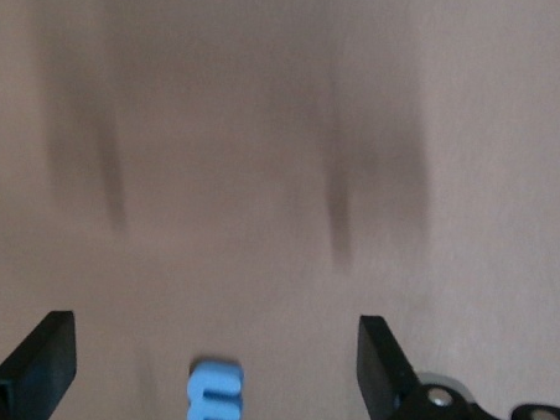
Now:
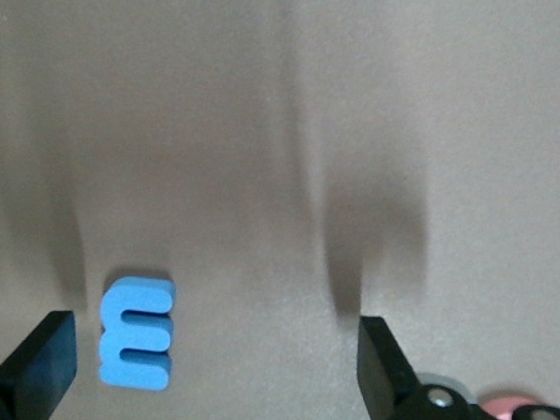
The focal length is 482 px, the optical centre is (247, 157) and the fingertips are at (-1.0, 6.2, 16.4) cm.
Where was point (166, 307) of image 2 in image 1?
[236, 389]
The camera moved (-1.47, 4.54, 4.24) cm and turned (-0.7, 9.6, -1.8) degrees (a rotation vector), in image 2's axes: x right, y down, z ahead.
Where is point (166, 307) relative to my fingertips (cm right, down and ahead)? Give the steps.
Same point in image 1: (236, 389)
Lens distortion: small
Without the rotation = (236, 389) rotated by (0.7, -9.6, 1.8) degrees = (147, 384)
Disparity in y = 384 - 307 = 77 px
Pixels from centre = 384 - 157 = 227 px
Depth = (focal length * move down - pixels from centre * move ahead) / disparity = (482 * 4.54 - 227 * 4.24) / 77 = (2188.28 - 962.48) / 77 = 1225.8 / 77 = 15.9 cm
Right of the camera = (x - centre x) * depth / focal length = (166 - 247) * 15.9 / 482 = -2.7 cm
Down from the camera = (y - centre y) * depth / focal length = (307 - 157) * 15.9 / 482 = 4.9 cm
From the fingertips = (right, down, depth) - fingertips = (-2.7, 4.9, 15.9) - (-1.0, 6.2, 16.4) = (-1.7, -1.3, -0.5) cm
Between the fingers? maybe
